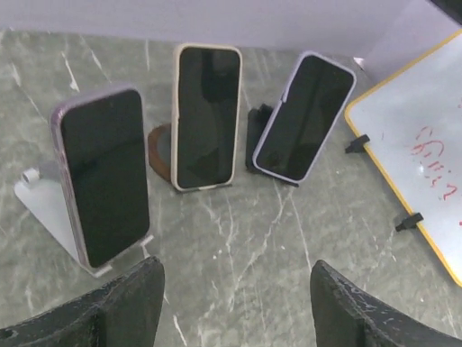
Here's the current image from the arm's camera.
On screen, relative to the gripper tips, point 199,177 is higher.
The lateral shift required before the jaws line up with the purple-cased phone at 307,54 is 65 mm right.
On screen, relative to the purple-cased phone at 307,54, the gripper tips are lower.
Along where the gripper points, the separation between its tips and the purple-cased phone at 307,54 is 334 mm.
